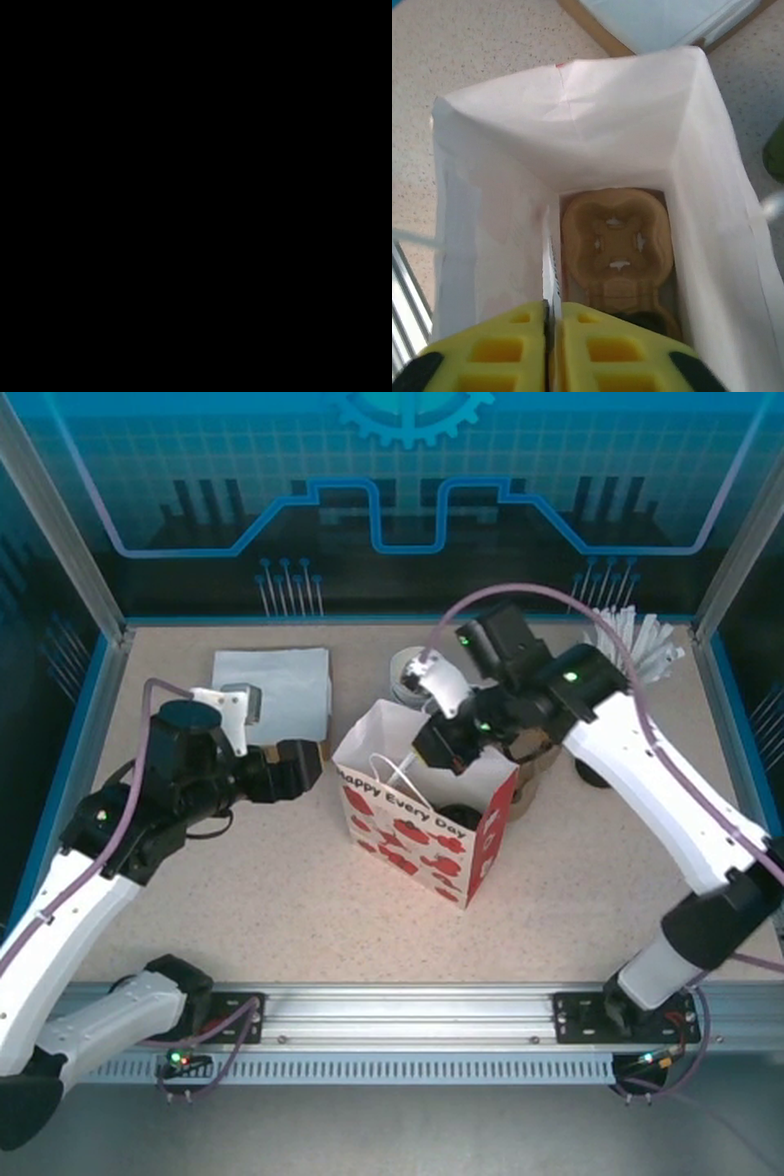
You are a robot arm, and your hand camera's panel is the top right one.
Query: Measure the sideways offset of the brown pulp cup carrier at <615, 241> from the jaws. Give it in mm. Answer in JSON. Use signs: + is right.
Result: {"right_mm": 72}
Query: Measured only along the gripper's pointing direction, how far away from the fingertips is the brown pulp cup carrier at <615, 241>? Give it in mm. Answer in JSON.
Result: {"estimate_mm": 234}
